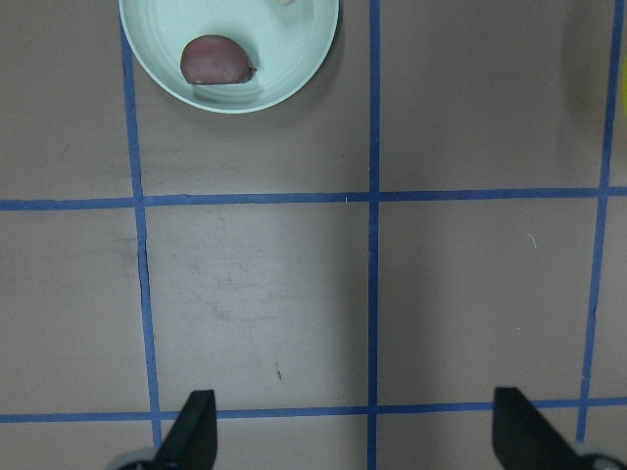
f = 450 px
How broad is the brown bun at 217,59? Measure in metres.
Approx. 0.042 metres

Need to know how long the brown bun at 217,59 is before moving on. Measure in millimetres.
Approx. 61 millimetres

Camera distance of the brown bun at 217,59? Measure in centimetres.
Approx. 40.5 centimetres

